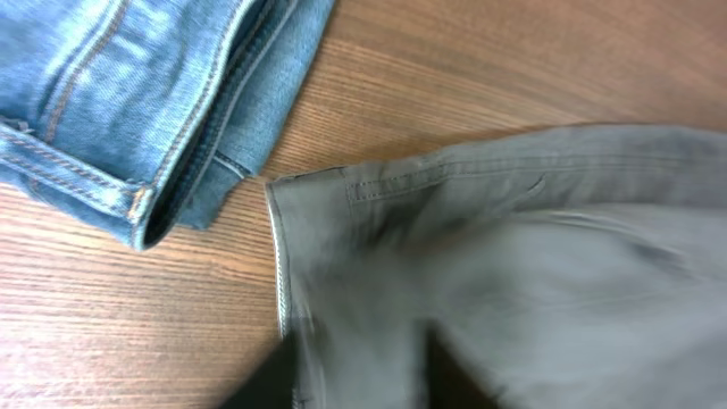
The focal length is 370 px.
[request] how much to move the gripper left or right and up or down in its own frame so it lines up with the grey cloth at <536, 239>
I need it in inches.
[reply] 4.5 right; 2.1 down
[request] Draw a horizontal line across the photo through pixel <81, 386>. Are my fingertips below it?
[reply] no
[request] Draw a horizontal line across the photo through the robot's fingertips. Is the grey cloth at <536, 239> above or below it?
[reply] above
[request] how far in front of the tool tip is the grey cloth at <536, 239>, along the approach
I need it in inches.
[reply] 5.4
